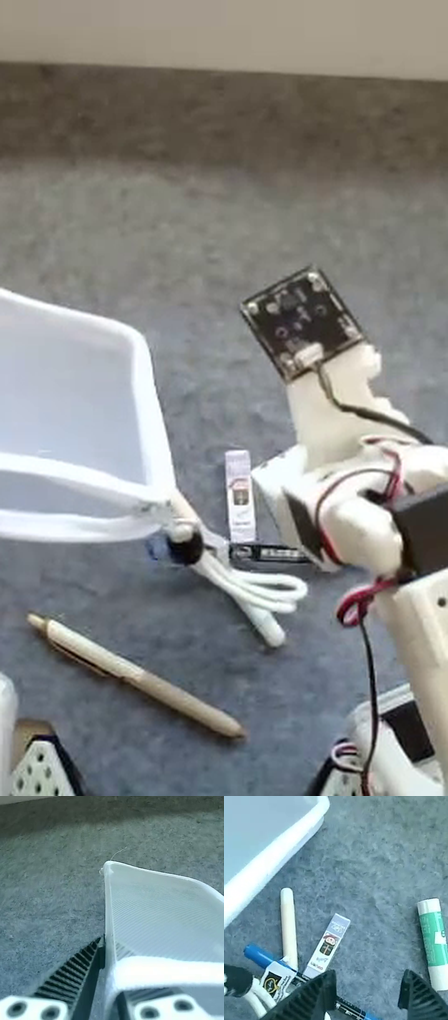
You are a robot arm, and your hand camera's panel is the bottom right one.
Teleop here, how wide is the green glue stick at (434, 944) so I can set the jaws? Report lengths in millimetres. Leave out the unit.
19
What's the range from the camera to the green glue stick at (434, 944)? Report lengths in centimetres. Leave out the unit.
22.1
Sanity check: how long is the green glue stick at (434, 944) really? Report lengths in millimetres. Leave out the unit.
81
